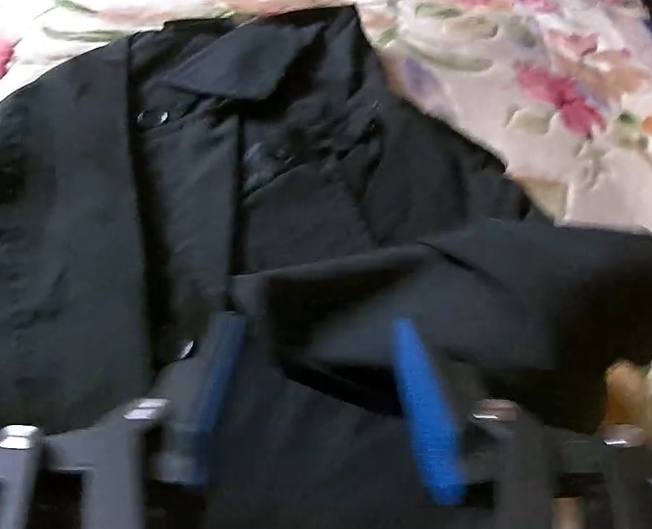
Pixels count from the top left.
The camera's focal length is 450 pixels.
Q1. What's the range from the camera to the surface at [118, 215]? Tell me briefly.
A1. That's 22.6 centimetres.

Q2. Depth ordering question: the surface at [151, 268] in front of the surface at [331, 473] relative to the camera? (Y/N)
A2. N

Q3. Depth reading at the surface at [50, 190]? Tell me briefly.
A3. It's roughly 22.3 centimetres from the lens.

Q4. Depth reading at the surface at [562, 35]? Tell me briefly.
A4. I'd estimate 56.0 centimetres.

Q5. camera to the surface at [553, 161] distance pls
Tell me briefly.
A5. Roughly 37.1 centimetres.

